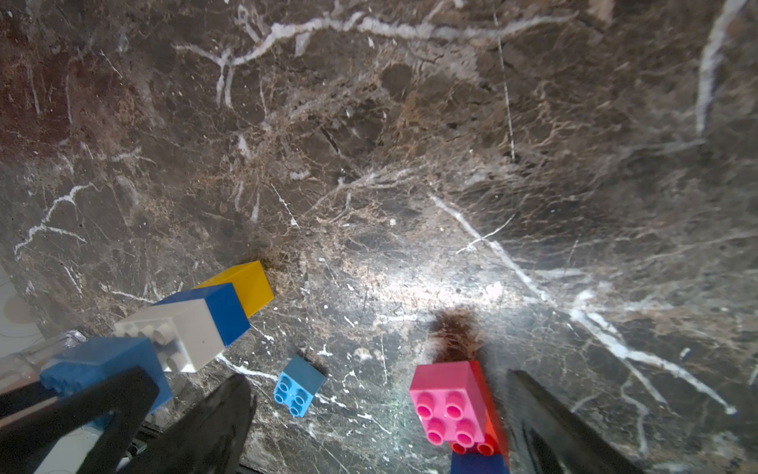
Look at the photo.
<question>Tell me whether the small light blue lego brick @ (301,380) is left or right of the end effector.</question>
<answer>Left</answer>
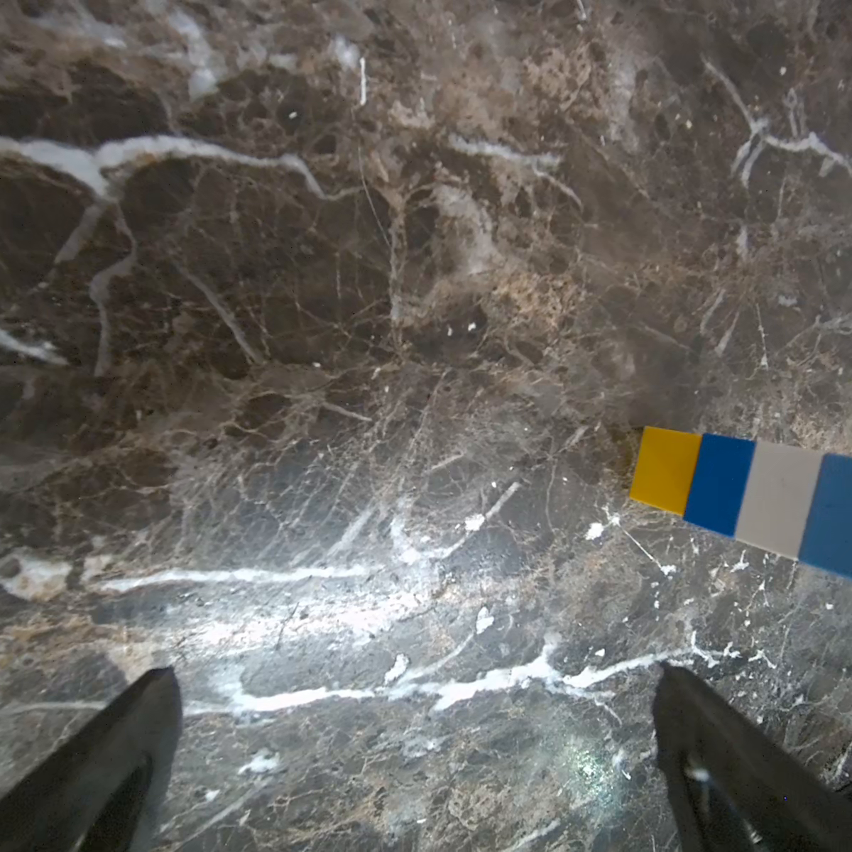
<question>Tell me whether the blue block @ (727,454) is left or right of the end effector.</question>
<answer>Right</answer>
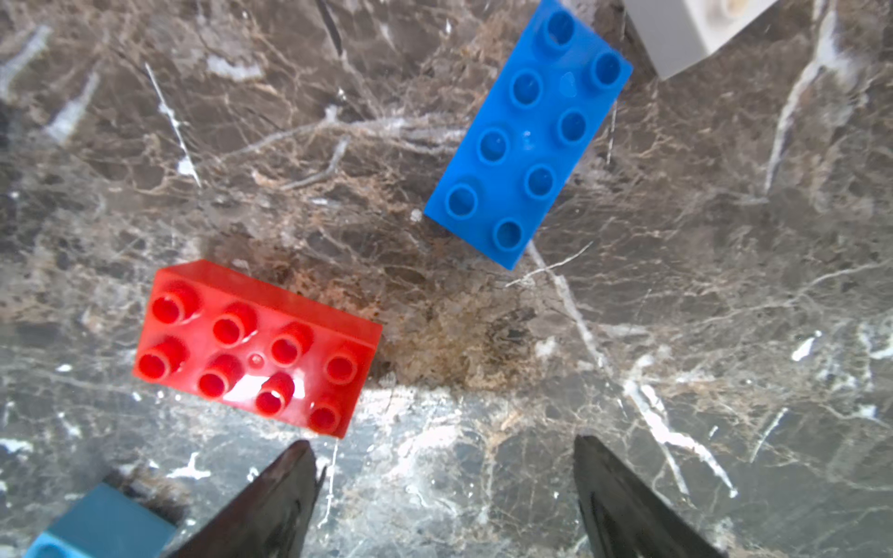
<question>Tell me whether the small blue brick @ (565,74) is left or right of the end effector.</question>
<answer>Right</answer>
